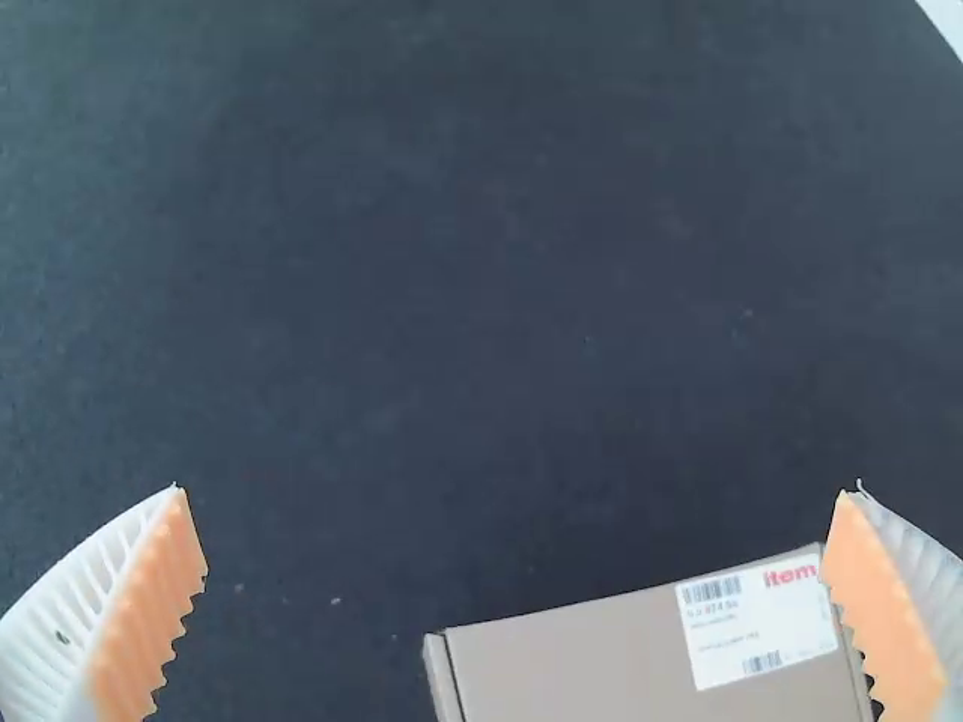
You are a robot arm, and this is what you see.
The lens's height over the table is 39.8 centimeters.
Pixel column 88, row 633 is 29.7 centimeters above the table.
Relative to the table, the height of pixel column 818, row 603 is 8.9 centimeters.
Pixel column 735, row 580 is 9.1 centimeters above the table.
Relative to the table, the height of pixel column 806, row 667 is 8.7 centimeters.
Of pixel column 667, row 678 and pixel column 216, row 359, pixel column 216, row 359 is lower.
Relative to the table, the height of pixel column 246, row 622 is 0.0 centimeters.
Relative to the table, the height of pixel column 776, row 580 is 9.1 centimeters.
